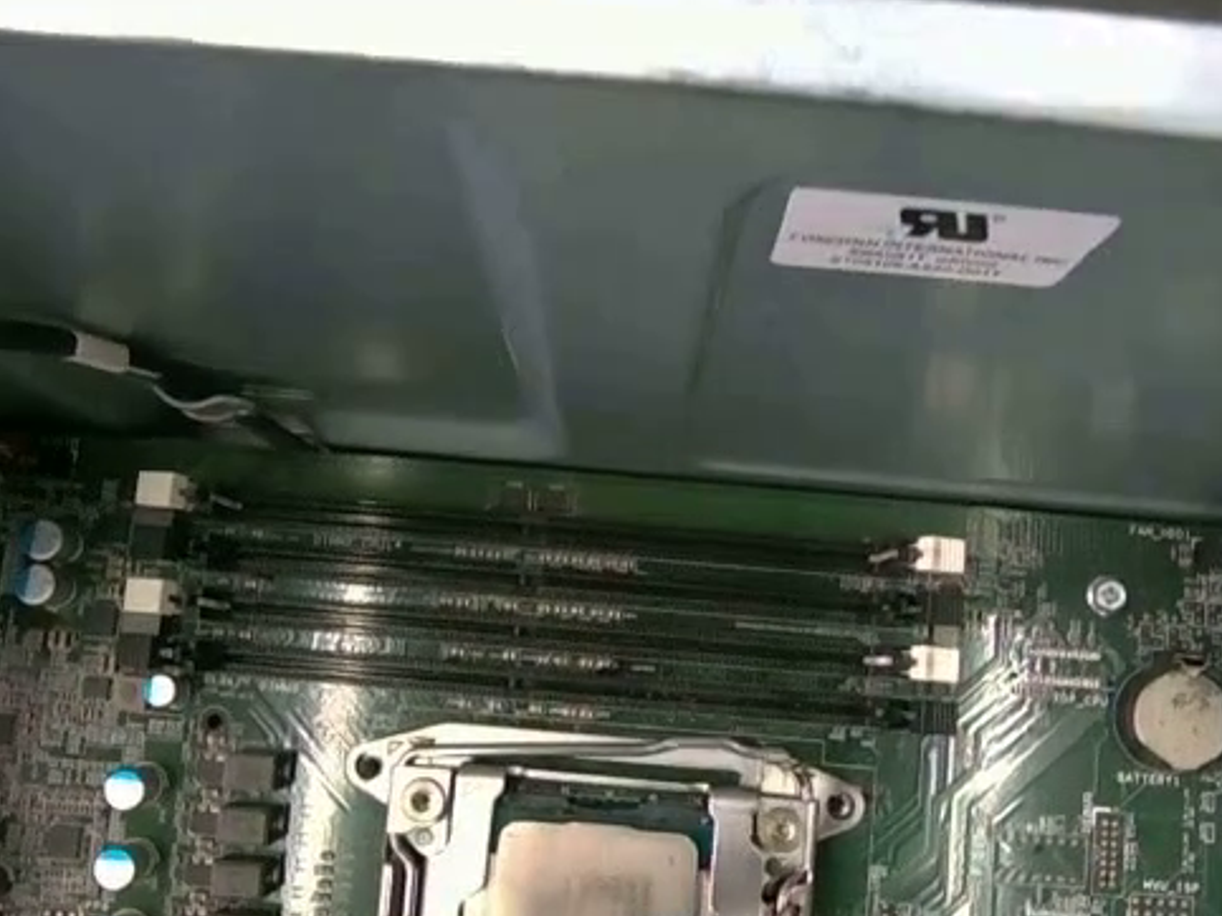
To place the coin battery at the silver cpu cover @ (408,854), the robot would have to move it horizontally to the left in the image.
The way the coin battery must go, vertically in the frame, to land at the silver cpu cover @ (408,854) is down.
